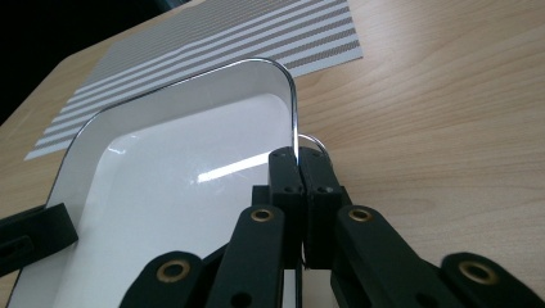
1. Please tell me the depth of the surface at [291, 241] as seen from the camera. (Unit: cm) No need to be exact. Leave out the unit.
8
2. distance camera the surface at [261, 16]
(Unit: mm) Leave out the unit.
357
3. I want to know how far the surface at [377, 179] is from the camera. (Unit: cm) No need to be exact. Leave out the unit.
16
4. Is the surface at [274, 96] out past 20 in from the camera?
no
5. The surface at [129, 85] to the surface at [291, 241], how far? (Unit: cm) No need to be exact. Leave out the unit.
39
